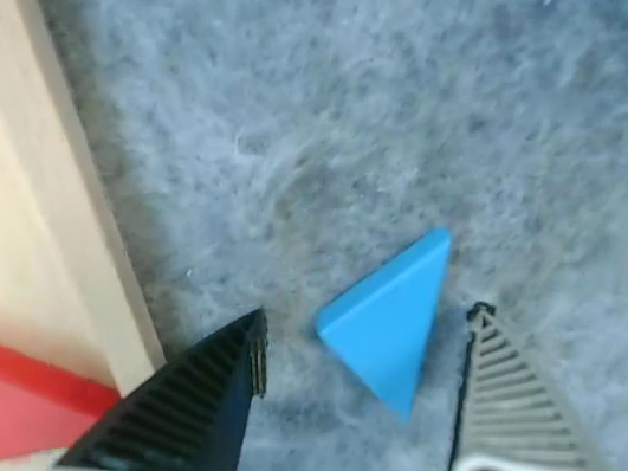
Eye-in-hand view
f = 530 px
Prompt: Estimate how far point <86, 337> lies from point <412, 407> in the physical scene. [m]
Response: Approx. 0.084 m

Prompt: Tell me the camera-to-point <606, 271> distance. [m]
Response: Approx. 0.129 m

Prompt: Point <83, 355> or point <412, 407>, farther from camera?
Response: Point <412, 407>

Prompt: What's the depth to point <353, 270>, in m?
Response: Approx. 0.123 m

